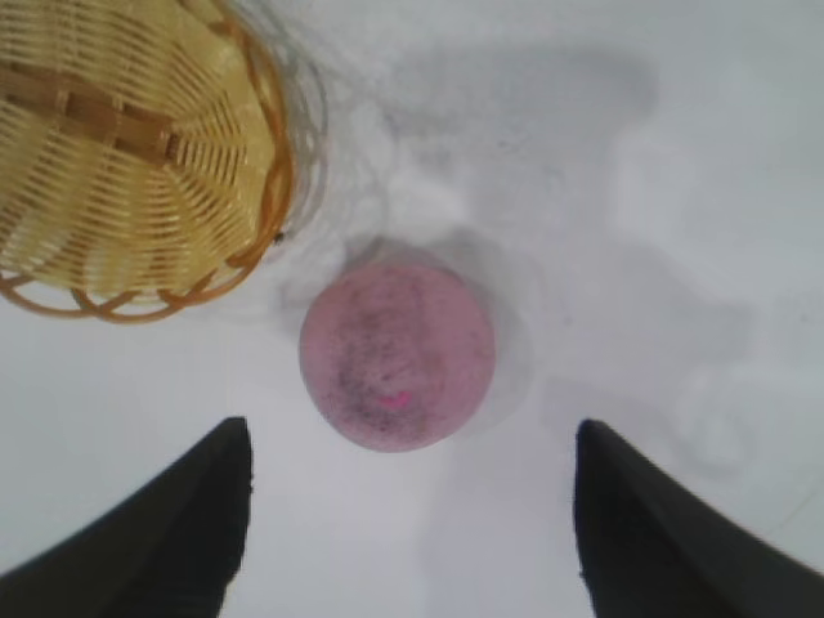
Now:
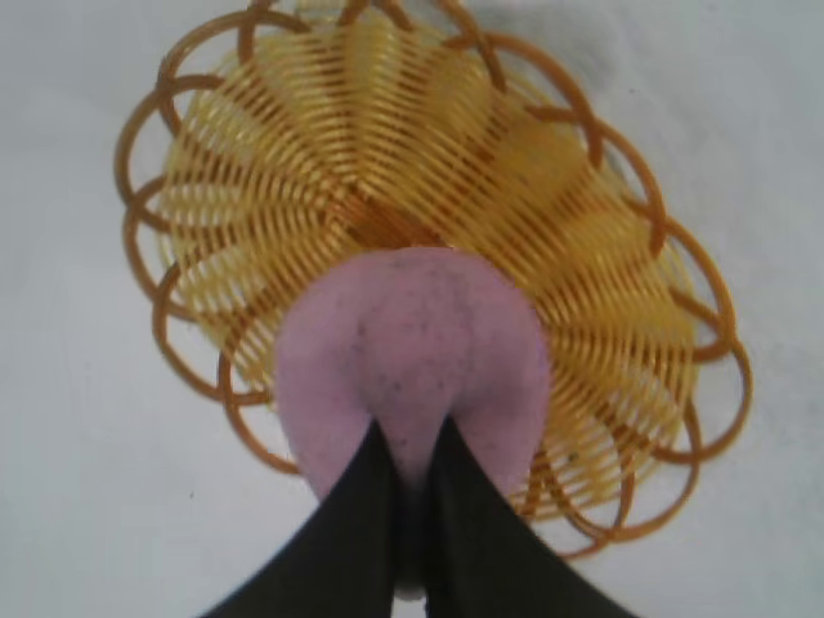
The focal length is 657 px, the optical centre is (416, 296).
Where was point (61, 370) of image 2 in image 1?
out of view
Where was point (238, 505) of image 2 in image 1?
[37, 382]
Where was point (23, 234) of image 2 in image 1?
out of view
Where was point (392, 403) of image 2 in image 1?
out of view
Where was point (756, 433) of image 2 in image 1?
[416, 163]
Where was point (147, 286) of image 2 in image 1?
out of view
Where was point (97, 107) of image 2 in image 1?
out of view
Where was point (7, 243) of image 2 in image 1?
out of view
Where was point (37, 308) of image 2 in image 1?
out of view
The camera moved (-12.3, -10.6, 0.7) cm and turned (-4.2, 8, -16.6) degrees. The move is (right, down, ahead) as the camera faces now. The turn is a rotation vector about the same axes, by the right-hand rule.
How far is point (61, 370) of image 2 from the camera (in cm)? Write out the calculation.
In image 1: out of view, so can't triangulate
Depth by eye ≈ 22.4 cm
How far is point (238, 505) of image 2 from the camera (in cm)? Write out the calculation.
In image 1: (37, 382)
Lens distortion: small
With the camera's turn undone = (37, 382) rotated by (4.2, -8, 16.6) degrees = (-98, 203)
Disparity in x = -98 - 238 = -336 px
Pixels from centre = -98 - 416 = -514 px
Depth = (focal length · move right - pixels from centre · move ahead) / disparity = (657 · (-12.3) - (-514) · 0.7) / (-336) = (-8081.1 - (-359.8)) / (-336) = -7721.3 / (-336) = 23.0 cm
